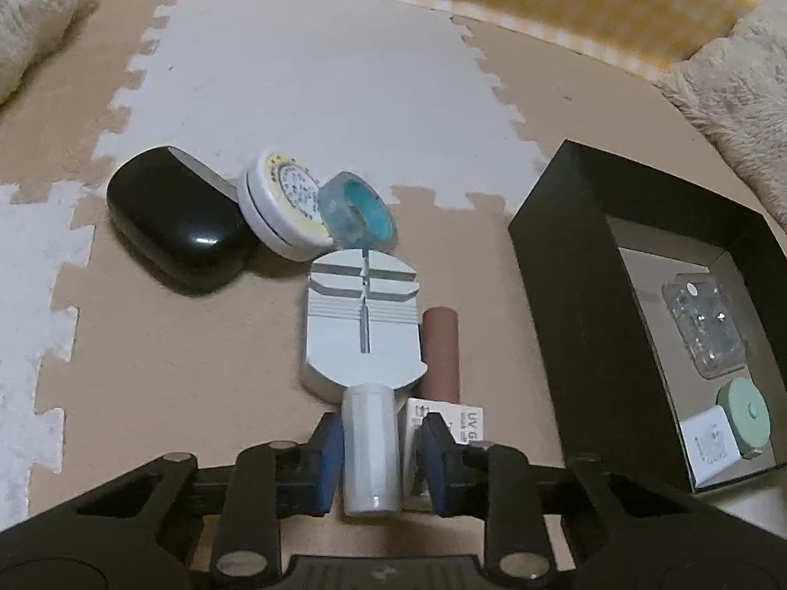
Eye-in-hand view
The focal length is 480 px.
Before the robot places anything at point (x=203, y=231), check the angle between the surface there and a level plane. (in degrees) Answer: about 17°
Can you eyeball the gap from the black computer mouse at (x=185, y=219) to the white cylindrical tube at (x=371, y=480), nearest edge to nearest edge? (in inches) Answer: about 2.8 inches
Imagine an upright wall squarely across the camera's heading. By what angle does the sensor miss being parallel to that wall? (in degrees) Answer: about 53°
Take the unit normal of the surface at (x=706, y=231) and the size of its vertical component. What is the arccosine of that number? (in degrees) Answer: about 87°
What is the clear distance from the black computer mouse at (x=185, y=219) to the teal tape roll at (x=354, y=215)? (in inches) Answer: about 1.2 inches
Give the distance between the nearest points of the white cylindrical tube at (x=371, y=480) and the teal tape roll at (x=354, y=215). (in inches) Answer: about 2.8 inches
